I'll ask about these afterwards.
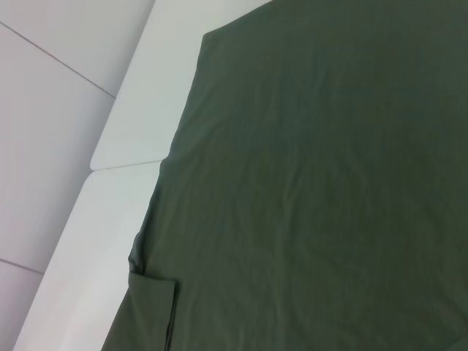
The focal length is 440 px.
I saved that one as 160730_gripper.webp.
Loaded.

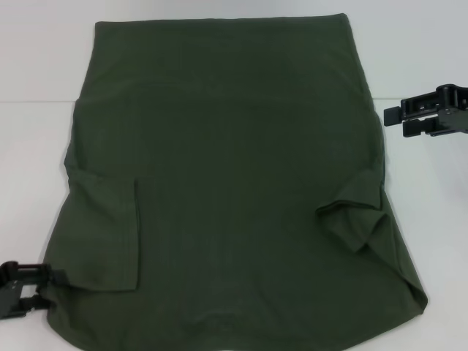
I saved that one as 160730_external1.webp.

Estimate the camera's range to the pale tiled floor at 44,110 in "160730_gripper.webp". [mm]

860 millimeters

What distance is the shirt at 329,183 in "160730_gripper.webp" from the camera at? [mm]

444 millimeters

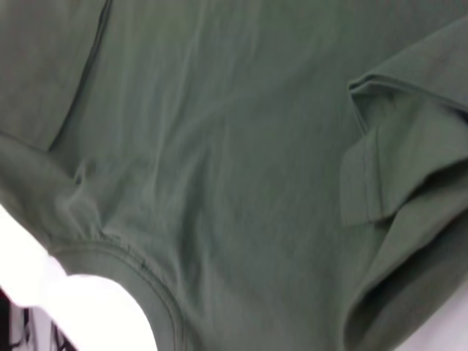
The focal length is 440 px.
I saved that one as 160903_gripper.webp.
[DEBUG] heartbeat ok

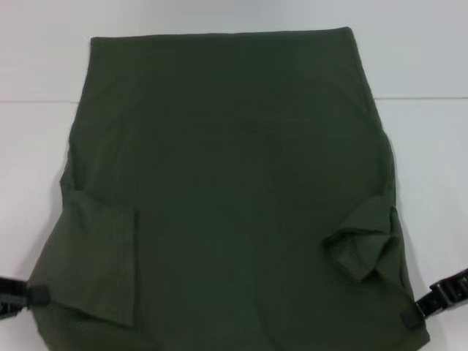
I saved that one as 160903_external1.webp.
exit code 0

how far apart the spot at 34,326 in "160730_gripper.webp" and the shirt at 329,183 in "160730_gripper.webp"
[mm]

568 millimeters

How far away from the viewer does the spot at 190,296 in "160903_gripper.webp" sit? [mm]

312 millimeters

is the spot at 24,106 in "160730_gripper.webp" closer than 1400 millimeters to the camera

Yes

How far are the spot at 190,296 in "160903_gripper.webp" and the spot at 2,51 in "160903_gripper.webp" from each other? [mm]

374 millimeters

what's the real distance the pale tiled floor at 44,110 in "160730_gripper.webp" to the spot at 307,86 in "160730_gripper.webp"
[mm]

562 millimeters

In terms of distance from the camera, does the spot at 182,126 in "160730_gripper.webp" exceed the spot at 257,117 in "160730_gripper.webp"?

Yes

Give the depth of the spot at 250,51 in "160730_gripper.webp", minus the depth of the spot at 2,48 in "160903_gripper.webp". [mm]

147 millimeters

